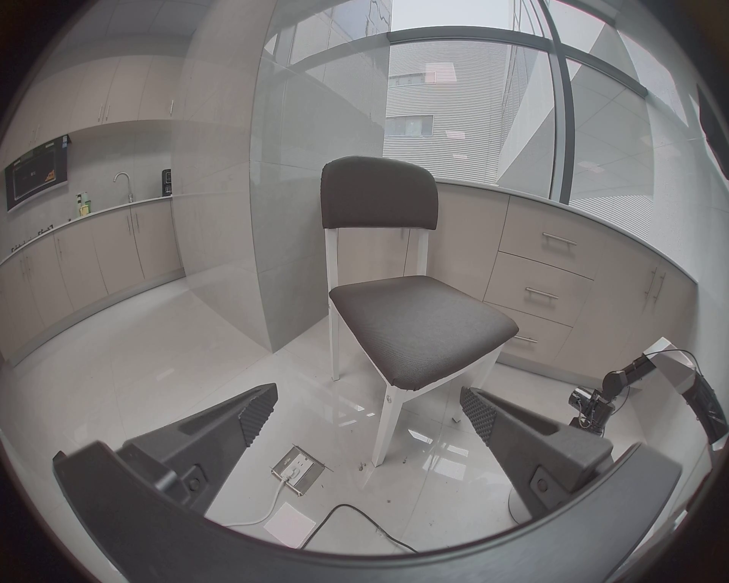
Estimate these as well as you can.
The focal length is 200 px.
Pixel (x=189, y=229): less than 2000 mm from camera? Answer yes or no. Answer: yes
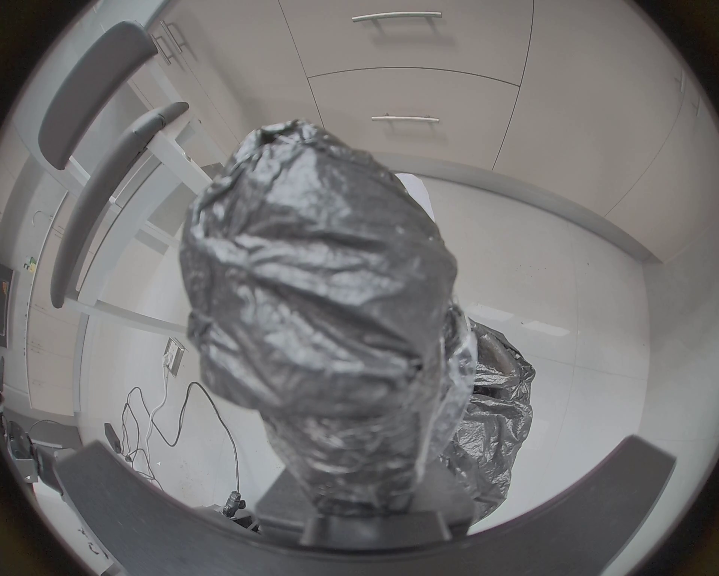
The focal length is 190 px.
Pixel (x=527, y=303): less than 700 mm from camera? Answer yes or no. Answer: yes
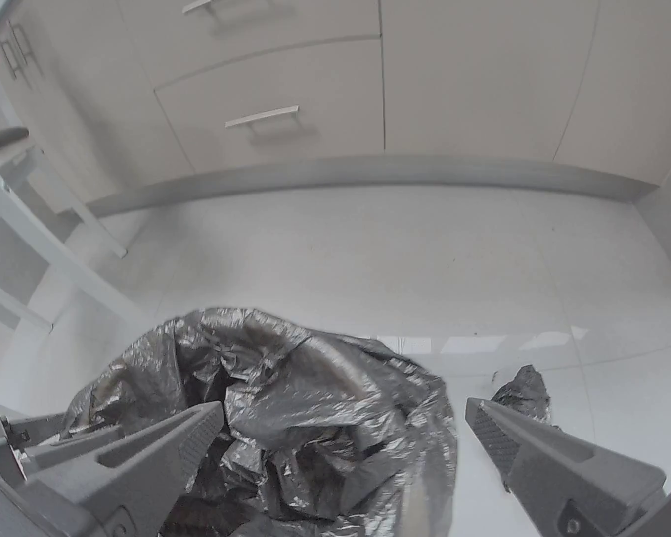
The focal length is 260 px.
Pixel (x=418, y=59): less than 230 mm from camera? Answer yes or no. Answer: no
